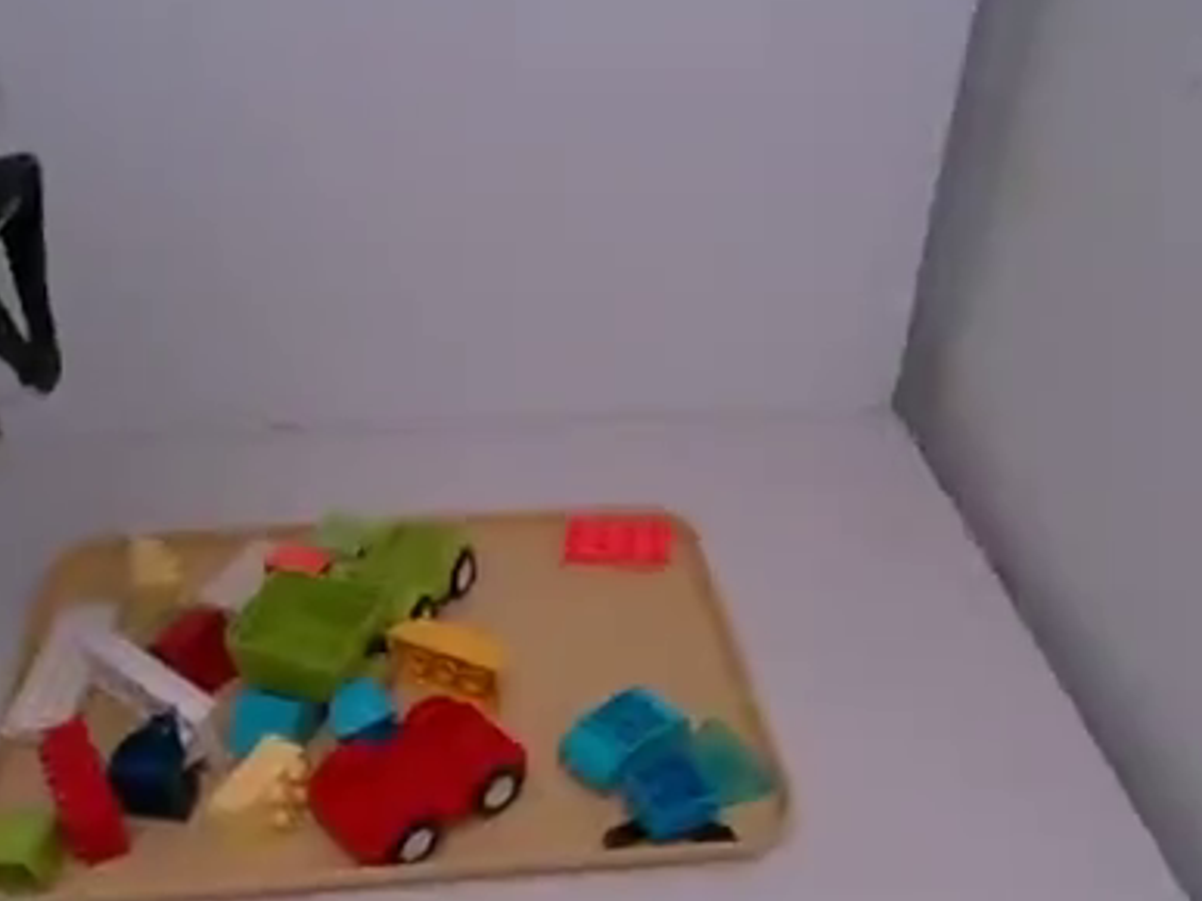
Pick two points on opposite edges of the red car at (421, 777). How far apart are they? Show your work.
Physical span: about 9.4 cm
Endpoints: (330, 834), (502, 728)
Span in the image = sqrt((502 - 330)^2 + (834 - 728)^2) = 202 px
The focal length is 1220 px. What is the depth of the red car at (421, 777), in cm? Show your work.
Distance from the camera = focal length * physical span / span in the image = 1220 * 9.4 / 202 = 56.8 cm
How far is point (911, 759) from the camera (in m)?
0.604
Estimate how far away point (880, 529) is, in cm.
75.8
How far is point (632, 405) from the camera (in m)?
0.859
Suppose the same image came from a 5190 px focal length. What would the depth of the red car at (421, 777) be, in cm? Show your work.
Distance from the camera = focal length * physical span / span in the image = 5190 * 9.4 / 202 = 241.5 cm
